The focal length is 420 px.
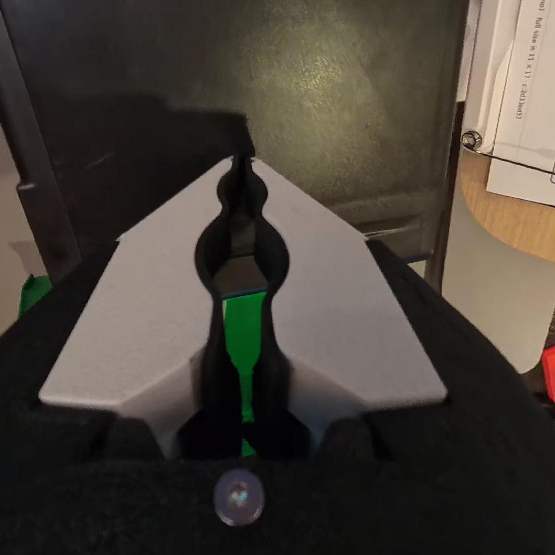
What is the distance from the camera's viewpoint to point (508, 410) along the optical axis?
7.0 cm

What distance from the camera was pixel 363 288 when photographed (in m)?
0.087

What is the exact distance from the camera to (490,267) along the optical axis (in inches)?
20.01

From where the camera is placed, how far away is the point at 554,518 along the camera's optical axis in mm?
60

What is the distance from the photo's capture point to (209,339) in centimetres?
7.5

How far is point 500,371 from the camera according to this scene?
2.92 inches

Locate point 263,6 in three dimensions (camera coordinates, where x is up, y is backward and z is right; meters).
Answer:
(0.086, -0.119, -0.005)

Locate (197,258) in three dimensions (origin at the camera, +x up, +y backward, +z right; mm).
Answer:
(5, -90, -18)

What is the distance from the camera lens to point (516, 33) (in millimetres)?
221

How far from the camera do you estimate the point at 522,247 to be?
29.2cm

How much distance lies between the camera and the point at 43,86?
0.118m

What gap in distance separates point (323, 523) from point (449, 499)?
0.015 metres

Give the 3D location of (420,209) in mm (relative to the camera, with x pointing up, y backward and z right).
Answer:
(31, -180, 59)
